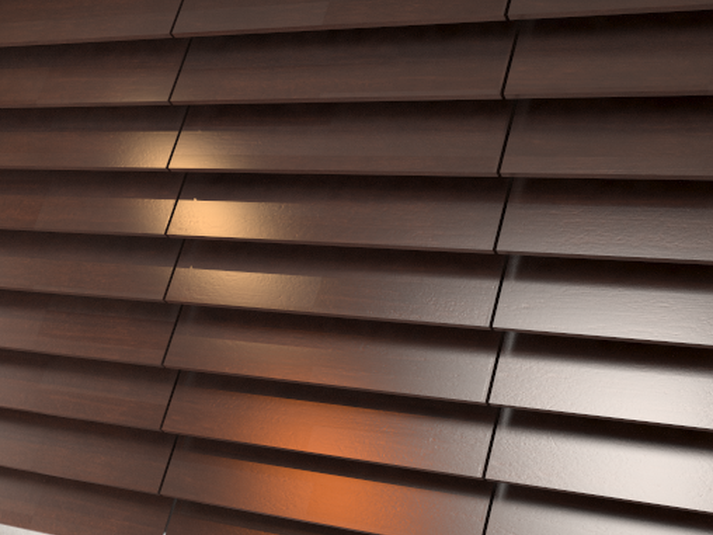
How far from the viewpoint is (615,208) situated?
10.0ft

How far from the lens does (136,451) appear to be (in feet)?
12.1

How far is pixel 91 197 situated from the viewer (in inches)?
147

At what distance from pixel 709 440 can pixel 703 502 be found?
0.15 meters

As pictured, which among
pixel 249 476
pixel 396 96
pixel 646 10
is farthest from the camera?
pixel 249 476

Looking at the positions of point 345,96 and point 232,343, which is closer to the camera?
point 345,96

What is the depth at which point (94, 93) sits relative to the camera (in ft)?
12.0

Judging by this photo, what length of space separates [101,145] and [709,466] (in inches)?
75.3

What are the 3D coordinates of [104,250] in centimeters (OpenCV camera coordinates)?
(-76, -5, 373)

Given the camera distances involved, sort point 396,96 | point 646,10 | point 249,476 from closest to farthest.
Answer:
point 646,10, point 396,96, point 249,476

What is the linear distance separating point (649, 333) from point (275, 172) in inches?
42.1

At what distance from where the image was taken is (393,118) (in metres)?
3.31

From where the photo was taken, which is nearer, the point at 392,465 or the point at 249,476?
the point at 392,465

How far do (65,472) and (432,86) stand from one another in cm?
163

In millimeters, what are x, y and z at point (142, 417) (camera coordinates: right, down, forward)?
(-629, 443, 3616)

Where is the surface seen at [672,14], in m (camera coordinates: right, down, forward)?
(0.73, -0.59, 3.03)

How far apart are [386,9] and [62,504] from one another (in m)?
1.81

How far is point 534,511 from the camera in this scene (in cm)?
316

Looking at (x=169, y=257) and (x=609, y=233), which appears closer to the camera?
(x=609, y=233)

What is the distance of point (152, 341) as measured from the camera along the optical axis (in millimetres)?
3616

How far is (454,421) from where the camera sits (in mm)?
3251

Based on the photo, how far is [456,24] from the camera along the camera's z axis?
10.7 ft

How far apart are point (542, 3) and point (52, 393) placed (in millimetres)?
1863
